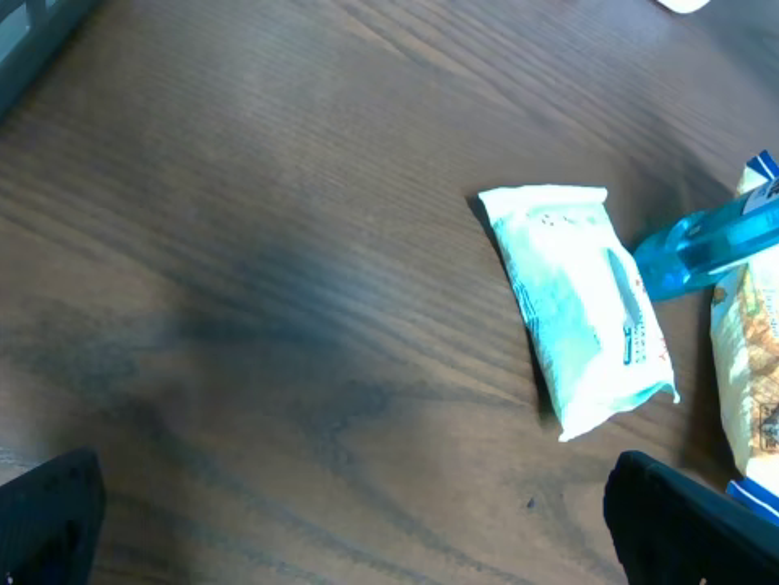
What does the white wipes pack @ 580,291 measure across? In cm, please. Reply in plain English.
The real width of the white wipes pack @ 580,291 is roughly 5.7 centimeters.
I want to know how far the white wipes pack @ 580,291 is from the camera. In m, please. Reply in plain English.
The camera is separated from the white wipes pack @ 580,291 by 0.237 meters.
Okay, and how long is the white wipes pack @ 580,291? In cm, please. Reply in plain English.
A ruler laid along the white wipes pack @ 580,291 would read about 11.5 centimeters.
